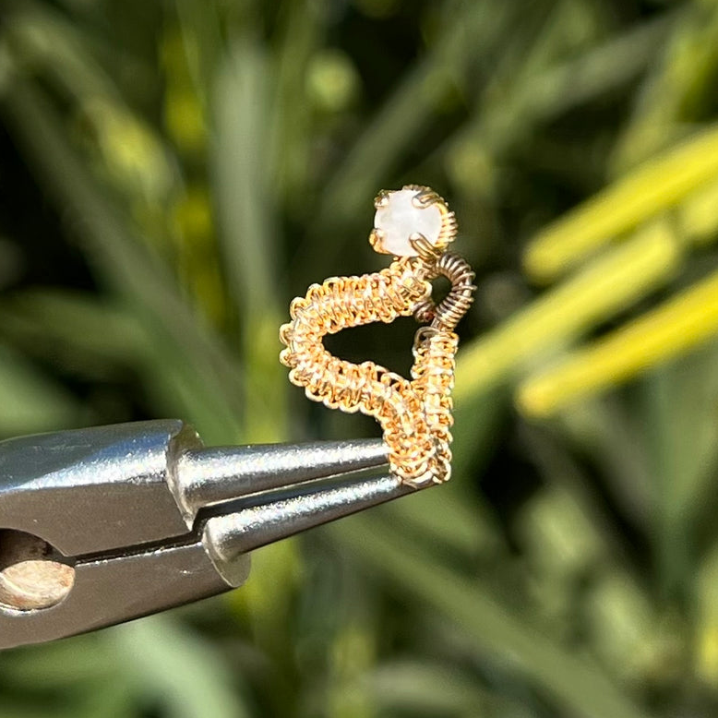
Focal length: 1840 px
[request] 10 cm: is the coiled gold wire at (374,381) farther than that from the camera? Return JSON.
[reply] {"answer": true}
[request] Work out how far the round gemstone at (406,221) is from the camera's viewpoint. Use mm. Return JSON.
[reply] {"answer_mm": 136}
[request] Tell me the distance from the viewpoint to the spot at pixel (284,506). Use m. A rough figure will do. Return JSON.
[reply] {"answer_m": 0.13}
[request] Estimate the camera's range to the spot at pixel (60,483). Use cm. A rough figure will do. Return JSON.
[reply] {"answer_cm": 13}
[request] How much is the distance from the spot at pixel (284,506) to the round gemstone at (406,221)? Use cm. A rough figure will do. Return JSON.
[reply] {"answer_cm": 2}
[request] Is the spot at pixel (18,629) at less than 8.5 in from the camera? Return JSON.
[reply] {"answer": true}
